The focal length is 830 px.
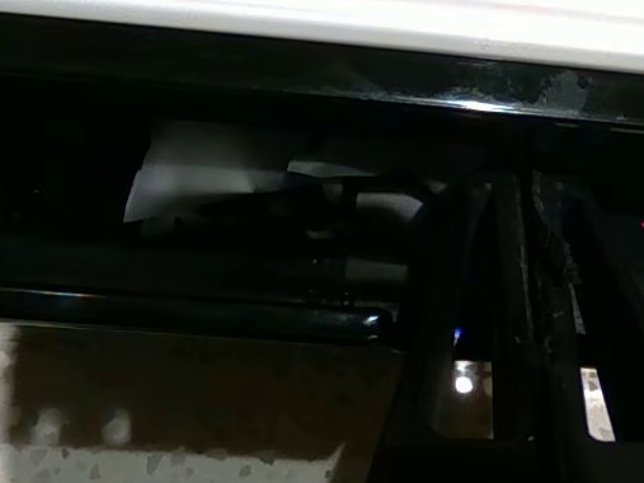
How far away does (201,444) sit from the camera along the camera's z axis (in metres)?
0.15

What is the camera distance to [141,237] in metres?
0.15

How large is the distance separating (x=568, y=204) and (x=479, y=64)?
0.101 feet

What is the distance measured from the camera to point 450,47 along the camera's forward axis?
0.10 m

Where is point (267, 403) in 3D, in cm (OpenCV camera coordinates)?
(-0.9, 2.9, 15.5)

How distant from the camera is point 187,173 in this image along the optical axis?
138mm

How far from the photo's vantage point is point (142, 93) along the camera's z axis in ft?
0.32

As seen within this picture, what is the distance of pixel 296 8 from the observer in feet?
0.33

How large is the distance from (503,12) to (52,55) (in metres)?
0.05

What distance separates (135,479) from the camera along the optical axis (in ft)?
0.50

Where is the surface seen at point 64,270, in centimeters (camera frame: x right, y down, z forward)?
(-4.3, 0.5, 15.0)

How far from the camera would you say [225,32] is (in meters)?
0.10

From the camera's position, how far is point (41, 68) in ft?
0.32

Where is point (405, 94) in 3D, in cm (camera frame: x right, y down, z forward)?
(1.0, -1.7, 9.4)

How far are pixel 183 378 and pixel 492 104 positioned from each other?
0.09 m
